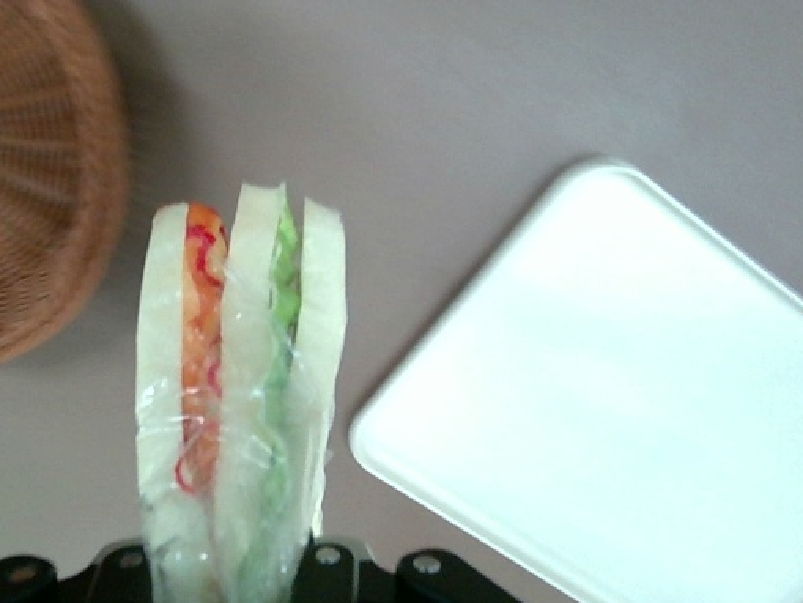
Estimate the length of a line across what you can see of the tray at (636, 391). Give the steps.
True size ≈ 27.4 cm
Edge pixels: (541, 577), (775, 279)
Apparent size = √((775 − 541)² + (577 − 279)²) = 379 px
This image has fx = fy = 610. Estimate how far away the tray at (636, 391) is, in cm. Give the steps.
Depth = focal length × true size ÷ apparent size = 610 × 27.4 ÷ 379 = 44.1 cm
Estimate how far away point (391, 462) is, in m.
0.444
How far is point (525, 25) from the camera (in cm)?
34.3
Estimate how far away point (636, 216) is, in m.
0.373
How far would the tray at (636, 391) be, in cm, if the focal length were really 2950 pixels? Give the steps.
Depth = focal length × true size ÷ apparent size = 2950 × 27.4 ÷ 379 = 213.3 cm
